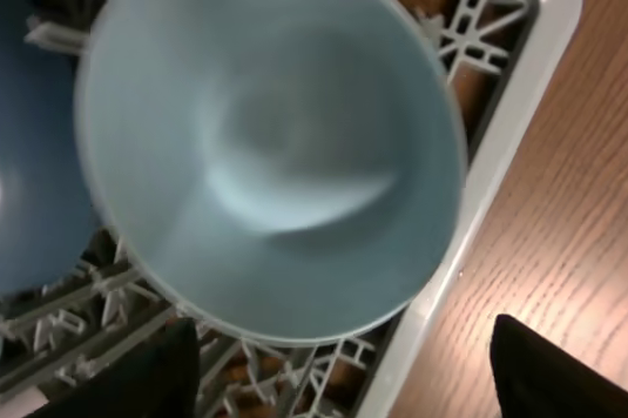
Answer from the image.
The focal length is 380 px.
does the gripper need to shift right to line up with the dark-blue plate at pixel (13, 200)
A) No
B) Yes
A
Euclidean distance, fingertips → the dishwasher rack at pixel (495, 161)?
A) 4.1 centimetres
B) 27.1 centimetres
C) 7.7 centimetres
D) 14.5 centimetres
D
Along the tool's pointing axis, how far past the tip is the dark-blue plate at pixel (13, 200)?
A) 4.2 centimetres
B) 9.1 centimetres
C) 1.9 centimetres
B
